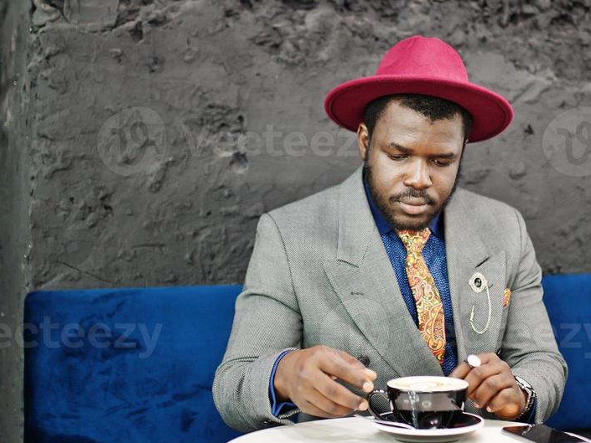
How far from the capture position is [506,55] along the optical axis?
2776mm

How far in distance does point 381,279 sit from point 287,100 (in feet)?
2.34

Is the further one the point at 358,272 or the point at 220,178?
the point at 220,178

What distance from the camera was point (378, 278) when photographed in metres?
2.09

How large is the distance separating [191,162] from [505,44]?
3.14 feet

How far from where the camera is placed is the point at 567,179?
9.32 feet

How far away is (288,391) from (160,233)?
853 millimetres

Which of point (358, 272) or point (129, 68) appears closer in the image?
point (358, 272)

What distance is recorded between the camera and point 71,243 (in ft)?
8.15

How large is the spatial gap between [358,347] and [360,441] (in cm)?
40

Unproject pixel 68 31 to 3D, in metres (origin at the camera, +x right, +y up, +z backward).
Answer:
(-0.55, 0.46, -2.47)

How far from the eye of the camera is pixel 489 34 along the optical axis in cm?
277

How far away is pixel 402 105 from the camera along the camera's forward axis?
82.2 inches

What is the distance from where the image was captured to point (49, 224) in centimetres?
247

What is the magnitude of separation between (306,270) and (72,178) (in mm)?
694

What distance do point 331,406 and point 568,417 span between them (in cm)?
113

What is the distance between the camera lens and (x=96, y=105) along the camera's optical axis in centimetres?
249

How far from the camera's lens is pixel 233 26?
257 centimetres

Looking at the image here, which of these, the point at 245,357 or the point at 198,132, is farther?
the point at 198,132

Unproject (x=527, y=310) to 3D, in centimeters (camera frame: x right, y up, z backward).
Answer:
(54, -21, -228)

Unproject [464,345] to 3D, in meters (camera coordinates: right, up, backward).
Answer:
(0.36, -0.27, -2.12)
